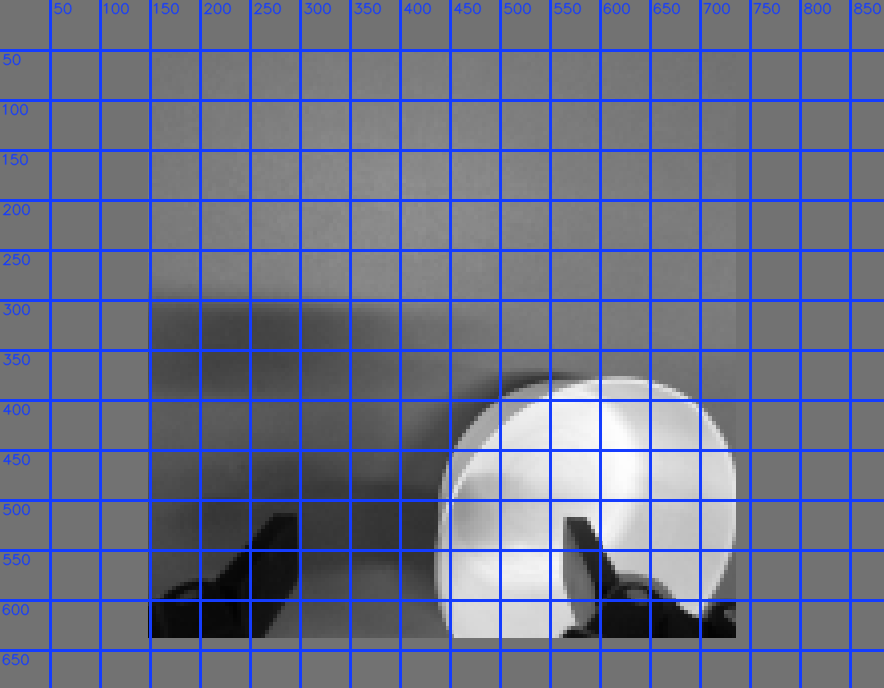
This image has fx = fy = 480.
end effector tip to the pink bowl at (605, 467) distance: 87 millimetres.
